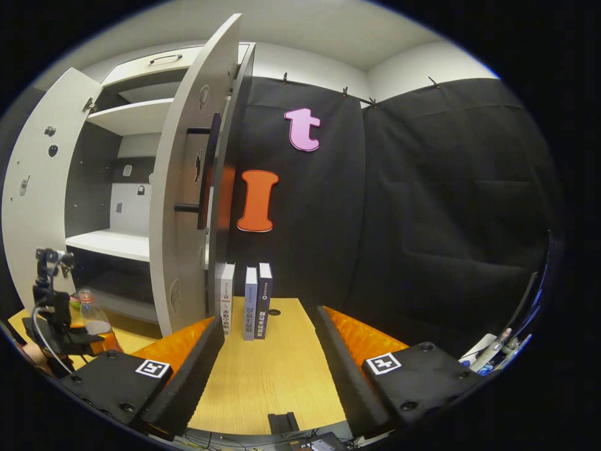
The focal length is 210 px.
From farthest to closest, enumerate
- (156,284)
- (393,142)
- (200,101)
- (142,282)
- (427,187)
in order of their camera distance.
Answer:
(393,142) > (427,187) > (142,282) > (200,101) > (156,284)

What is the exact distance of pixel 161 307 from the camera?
6.42 inches

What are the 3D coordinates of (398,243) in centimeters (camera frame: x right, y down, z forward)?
(49.6, 9.5, 91.6)

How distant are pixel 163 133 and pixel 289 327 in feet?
2.713

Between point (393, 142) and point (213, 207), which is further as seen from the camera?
point (393, 142)

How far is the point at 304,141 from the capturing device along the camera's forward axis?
37.70 inches

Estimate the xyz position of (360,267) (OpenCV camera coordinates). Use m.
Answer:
(0.342, 0.259, 1.071)

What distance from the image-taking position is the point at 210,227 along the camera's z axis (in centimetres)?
40.8

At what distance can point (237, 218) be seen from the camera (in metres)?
0.910

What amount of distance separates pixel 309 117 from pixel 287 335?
1.182 metres

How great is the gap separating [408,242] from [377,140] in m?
0.667

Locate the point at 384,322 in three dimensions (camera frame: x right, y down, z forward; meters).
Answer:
(0.475, 0.574, 0.890)

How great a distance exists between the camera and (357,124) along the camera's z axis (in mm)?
1045

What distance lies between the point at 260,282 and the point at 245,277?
1.379ft

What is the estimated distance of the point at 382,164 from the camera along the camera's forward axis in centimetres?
100.3

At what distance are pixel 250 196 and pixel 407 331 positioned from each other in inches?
43.35

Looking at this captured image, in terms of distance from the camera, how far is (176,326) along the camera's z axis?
0.626 ft

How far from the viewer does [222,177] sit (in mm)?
406

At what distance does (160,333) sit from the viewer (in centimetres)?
47.0

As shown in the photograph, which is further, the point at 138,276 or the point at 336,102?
the point at 336,102

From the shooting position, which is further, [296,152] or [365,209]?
[365,209]

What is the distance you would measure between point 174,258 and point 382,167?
3.583 ft

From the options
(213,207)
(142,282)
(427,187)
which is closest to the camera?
(213,207)
